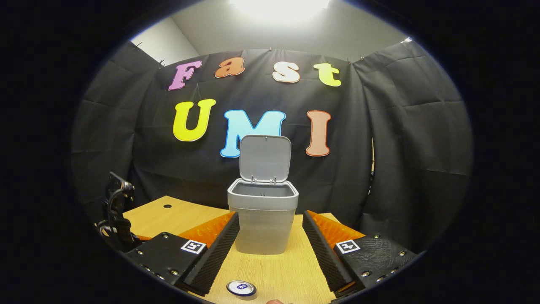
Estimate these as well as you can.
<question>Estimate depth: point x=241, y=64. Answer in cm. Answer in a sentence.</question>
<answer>The depth of point x=241, y=64 is 71.8 cm.</answer>
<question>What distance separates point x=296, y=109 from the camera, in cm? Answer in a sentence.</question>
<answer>In this image, the depth of point x=296, y=109 is roughly 72.2 cm.</answer>
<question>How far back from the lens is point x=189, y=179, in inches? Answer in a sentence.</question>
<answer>From the viewpoint of this photo, point x=189, y=179 is 28.2 in away.</answer>
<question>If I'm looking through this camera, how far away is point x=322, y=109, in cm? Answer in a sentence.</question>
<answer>The distance from the camera to point x=322, y=109 is 73.0 cm.</answer>
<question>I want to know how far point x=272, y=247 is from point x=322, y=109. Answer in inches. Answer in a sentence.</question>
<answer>The segment joining point x=272, y=247 and point x=322, y=109 has a length of 32.3 in.</answer>
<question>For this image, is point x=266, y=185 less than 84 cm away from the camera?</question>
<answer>Yes.</answer>
